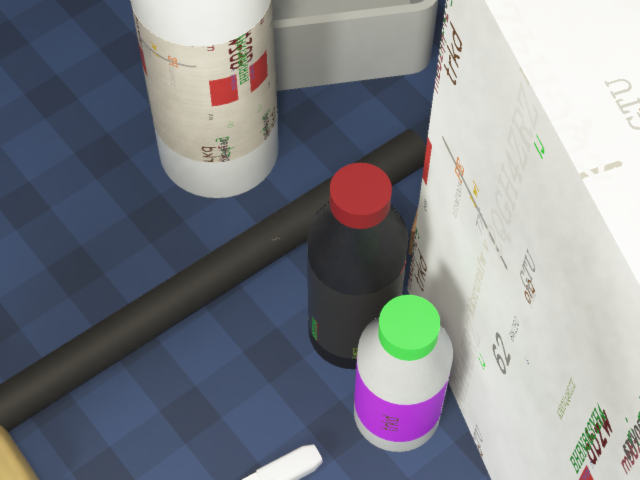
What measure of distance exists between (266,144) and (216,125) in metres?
0.054

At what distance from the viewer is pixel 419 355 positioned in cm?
64.0

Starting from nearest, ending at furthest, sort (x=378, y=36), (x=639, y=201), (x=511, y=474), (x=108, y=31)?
1. (x=639, y=201)
2. (x=511, y=474)
3. (x=378, y=36)
4. (x=108, y=31)

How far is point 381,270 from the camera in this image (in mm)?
656

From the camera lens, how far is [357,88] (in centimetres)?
85.1

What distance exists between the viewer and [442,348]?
65.7 cm

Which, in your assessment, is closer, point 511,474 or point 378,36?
point 511,474

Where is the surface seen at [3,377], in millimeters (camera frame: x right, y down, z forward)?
(-182, 79, 747)

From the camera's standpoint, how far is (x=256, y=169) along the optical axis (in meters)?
0.798

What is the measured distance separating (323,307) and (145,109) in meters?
0.221

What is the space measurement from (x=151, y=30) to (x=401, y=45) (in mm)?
204

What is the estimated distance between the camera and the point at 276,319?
2.514 ft

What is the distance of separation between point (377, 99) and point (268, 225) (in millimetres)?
132

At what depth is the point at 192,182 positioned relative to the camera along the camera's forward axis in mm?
798

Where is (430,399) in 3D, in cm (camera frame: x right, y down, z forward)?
(5.7, 8.2, 67.0)

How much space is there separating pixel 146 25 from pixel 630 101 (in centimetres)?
29.5

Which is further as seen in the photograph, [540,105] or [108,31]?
[108,31]

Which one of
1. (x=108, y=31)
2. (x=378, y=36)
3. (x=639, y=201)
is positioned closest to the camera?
(x=639, y=201)

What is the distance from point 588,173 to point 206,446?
33.8 cm

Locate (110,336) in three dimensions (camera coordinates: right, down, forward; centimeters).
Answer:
(-11.8, 5.4, 73.2)

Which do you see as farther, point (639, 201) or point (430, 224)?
point (430, 224)

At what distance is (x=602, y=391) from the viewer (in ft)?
1.664

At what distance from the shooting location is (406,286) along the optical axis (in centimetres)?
77.7
